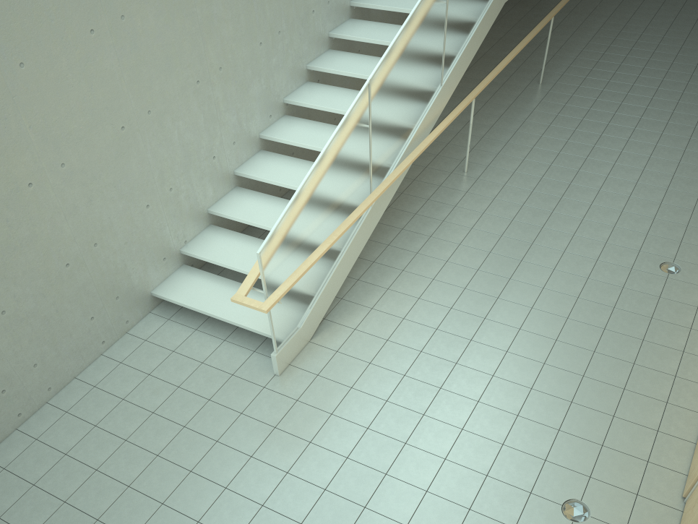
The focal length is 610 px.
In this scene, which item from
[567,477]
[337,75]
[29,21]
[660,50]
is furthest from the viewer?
[660,50]

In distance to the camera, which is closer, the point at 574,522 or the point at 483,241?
the point at 574,522

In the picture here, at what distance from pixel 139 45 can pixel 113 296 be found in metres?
1.92

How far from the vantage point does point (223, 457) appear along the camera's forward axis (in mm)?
4387

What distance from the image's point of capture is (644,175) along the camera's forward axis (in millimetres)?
7479

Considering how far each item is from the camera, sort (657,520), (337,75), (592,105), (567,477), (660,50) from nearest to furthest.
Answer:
(657,520), (567,477), (337,75), (592,105), (660,50)

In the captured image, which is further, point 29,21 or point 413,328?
point 413,328

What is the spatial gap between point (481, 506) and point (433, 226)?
137 inches

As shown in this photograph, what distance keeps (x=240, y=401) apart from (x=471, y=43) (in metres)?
4.42

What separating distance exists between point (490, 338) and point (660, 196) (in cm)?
303

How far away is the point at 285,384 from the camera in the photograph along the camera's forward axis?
5.00 metres

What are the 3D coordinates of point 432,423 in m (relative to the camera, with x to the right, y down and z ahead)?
(0.64, 1.21, 4.58)

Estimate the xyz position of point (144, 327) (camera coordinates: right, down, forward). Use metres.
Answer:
(-1.88, 0.59, 5.67)

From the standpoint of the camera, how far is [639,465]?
4.19 metres

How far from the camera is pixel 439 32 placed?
6322 mm

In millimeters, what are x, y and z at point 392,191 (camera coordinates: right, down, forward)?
(412, -622, 6233)

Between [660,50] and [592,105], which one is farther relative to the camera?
[660,50]

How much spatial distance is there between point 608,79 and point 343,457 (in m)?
7.49

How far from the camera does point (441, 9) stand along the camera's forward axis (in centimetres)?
622

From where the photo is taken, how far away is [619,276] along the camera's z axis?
599 centimetres

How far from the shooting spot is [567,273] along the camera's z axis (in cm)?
606

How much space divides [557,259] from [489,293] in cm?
88

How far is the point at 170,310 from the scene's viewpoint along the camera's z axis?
19.2ft
